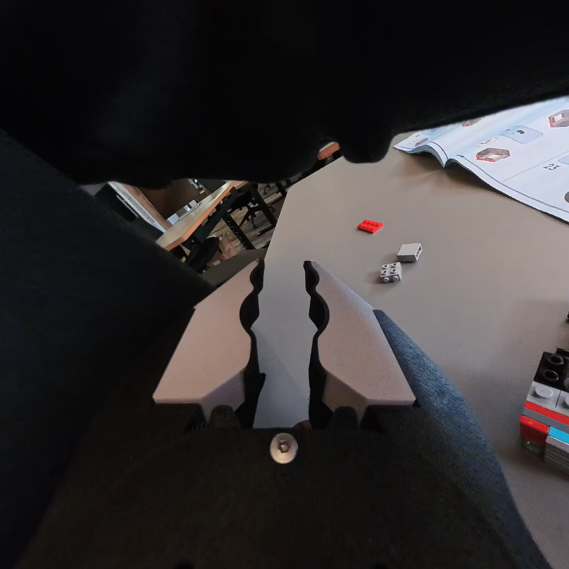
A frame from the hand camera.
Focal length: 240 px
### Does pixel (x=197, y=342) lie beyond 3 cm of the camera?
yes

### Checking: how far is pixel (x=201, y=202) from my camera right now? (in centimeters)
243.9

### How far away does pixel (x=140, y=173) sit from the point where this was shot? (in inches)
4.6

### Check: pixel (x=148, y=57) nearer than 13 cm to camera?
yes

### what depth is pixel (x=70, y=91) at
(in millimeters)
78

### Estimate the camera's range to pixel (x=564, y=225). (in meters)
0.168

